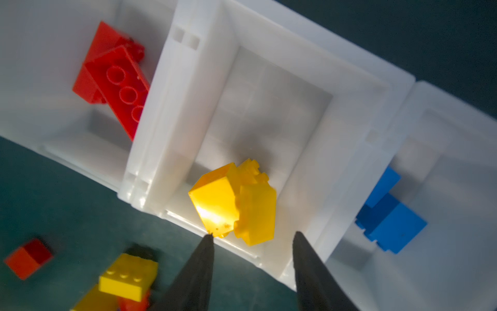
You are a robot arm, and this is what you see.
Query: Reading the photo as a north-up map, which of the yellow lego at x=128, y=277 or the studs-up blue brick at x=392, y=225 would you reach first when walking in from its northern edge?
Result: The studs-up blue brick
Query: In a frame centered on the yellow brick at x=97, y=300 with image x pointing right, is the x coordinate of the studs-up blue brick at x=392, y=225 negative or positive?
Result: Positive
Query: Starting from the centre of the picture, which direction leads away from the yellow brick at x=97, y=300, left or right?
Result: Right
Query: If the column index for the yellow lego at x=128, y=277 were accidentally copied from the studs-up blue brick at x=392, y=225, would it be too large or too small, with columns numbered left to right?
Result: Too large
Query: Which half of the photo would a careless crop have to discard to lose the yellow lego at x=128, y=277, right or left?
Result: Left
